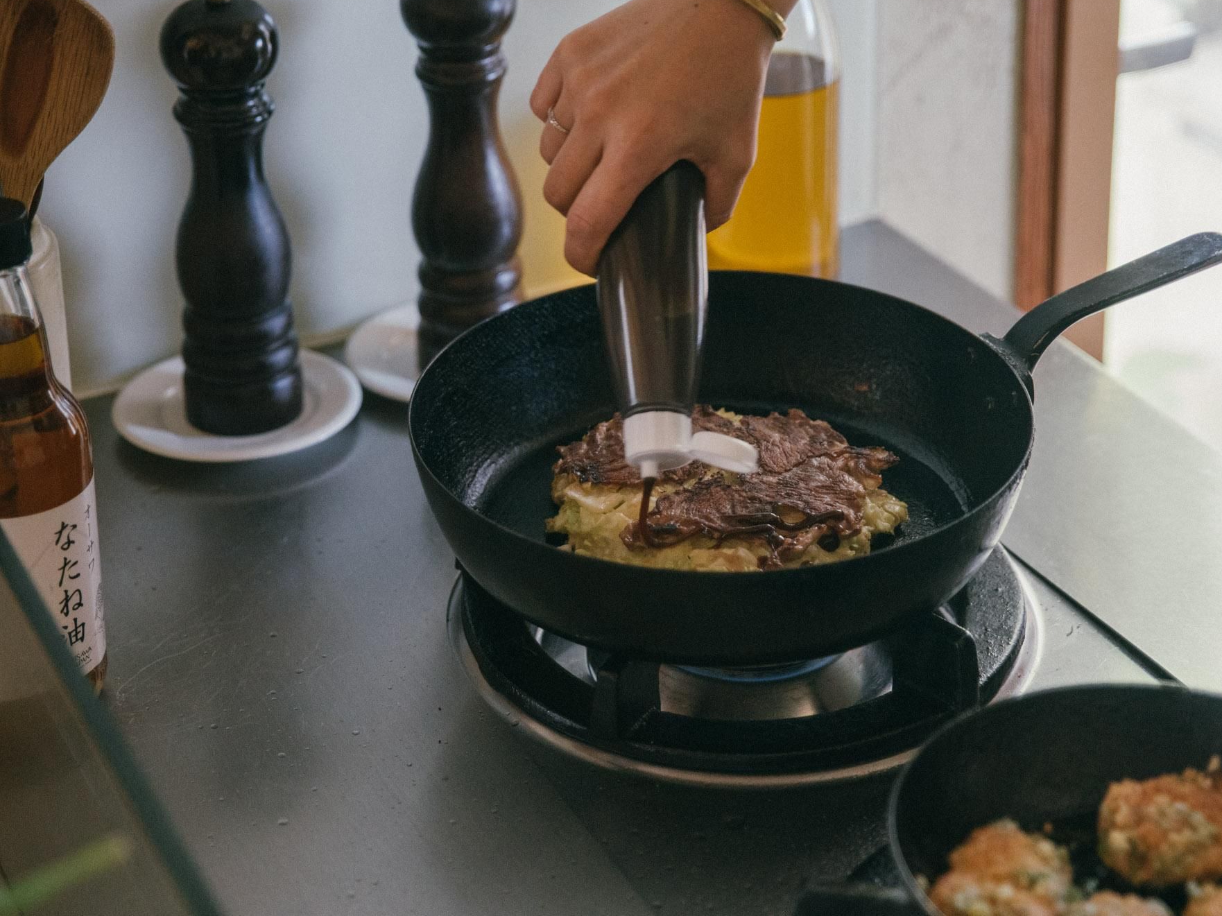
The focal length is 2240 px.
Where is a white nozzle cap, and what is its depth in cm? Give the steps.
Pixel: (680, 445)
Opposite edges: (624, 434), (754, 456)
Apparent size = √((754 - 624)² + (456 - 434)²) = 132 px
Real size ≈ 5.1 cm
Distance from the camera = focal length · real size / apparent size = 2240 · 5.1 / 132 = 86.5 cm
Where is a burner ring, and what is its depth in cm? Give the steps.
Pixel: (747, 736)
Opposite edges: (489, 703), (1030, 674)
Apparent size = √((1030 - 489)² + (703 - 674)²) = 542 px
Real size ≈ 22.4 cm
Distance from the camera = focal length · real size / apparent size = 2240 · 22.4 / 542 = 92.6 cm
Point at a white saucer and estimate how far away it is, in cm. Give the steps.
Pixel: (186, 442)
Opposite edges: (114, 420), (358, 406)
Apparent size = √((358 - 114)² + (420 - 406)²) = 244 px
Real size ≈ 13.0 cm
Distance from the camera = focal length · real size / apparent size = 2240 · 13.0 / 244 = 119.3 cm
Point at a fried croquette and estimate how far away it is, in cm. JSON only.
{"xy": [1186, 828], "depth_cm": 77.1}
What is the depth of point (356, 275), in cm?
129.7
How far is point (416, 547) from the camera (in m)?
1.091
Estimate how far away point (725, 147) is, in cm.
93.3
